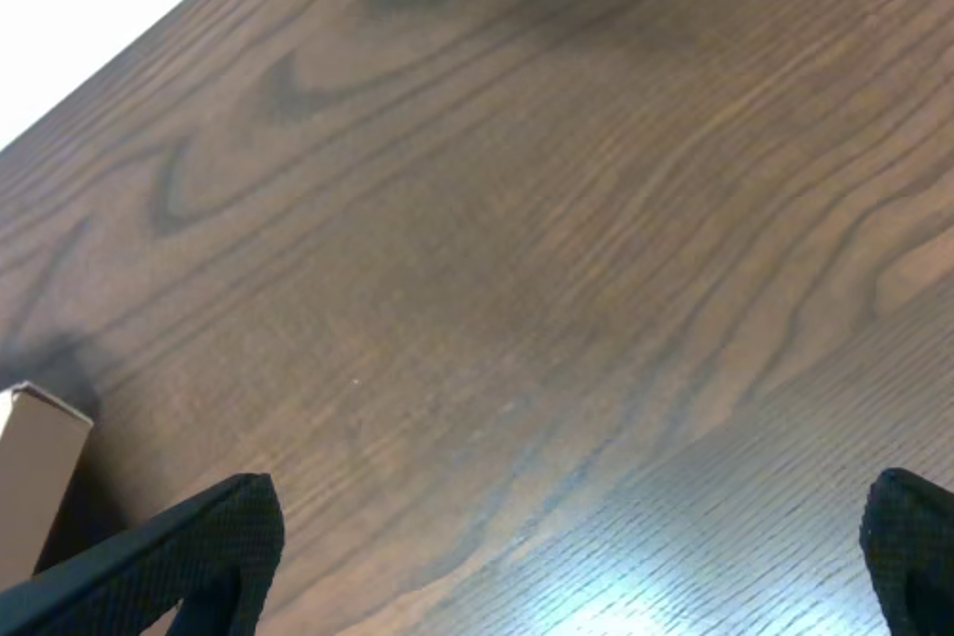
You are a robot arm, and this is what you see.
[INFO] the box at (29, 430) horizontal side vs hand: Left.
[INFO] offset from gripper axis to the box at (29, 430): Left by 26.9 centimeters and down by 11.7 centimeters.
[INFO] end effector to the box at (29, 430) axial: 17.3 centimeters.
